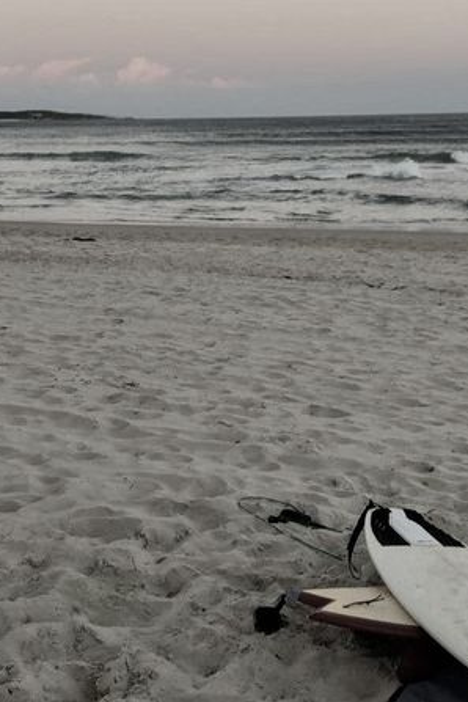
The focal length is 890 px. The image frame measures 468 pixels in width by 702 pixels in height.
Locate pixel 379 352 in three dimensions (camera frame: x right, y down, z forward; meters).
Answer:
(1.13, 0.01, 6.92)

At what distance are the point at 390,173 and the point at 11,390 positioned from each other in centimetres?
2819

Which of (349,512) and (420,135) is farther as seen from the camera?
(420,135)

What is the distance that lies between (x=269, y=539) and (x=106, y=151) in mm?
46414

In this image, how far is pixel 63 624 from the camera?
3.07 meters

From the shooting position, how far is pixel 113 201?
24263mm

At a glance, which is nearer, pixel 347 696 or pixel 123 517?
pixel 347 696

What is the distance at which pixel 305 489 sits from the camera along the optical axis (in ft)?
13.9

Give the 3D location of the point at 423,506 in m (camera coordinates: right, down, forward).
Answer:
(0.88, 0.72, 4.10)

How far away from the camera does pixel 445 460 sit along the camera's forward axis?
4.65 meters

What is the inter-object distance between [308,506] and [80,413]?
64.4 inches

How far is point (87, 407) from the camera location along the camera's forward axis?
5225 mm

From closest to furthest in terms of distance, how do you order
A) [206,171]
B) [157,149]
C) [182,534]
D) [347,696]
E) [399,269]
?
1. [347,696]
2. [182,534]
3. [399,269]
4. [206,171]
5. [157,149]

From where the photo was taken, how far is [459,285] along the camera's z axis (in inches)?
422

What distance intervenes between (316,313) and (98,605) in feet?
18.2

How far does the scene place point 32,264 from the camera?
11718 millimetres

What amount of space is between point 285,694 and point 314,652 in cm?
25

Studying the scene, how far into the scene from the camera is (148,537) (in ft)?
12.1

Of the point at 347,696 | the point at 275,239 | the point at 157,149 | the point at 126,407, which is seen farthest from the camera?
the point at 157,149

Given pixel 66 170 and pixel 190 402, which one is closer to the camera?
pixel 190 402

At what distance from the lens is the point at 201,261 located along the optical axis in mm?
12959

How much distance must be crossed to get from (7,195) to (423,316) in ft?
64.9

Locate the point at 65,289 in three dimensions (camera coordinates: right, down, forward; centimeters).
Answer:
(-179, -65, 951)
